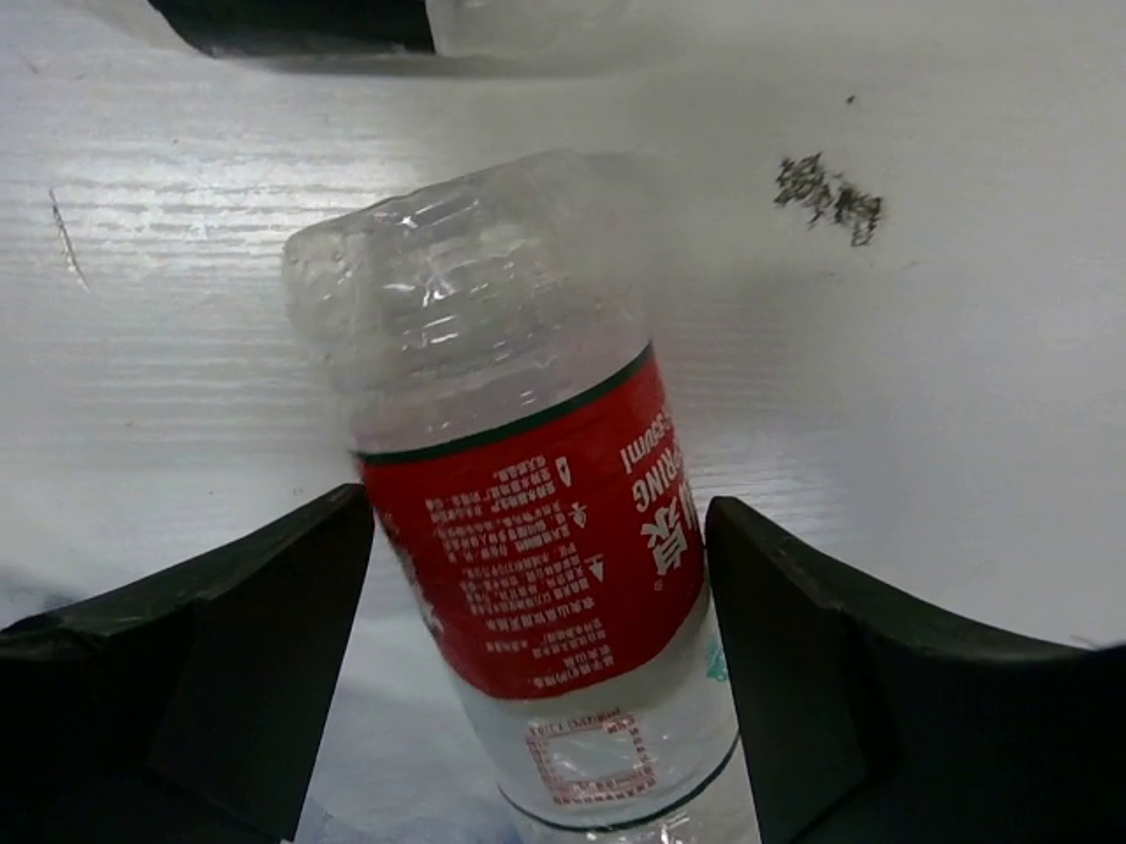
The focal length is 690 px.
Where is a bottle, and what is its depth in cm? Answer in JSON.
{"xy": [470, 308], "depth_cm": 12.3}
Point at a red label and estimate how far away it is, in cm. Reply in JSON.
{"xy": [546, 531], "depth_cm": 11.7}
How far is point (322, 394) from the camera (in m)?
0.17
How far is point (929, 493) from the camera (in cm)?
19.5
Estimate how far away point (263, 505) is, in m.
0.17
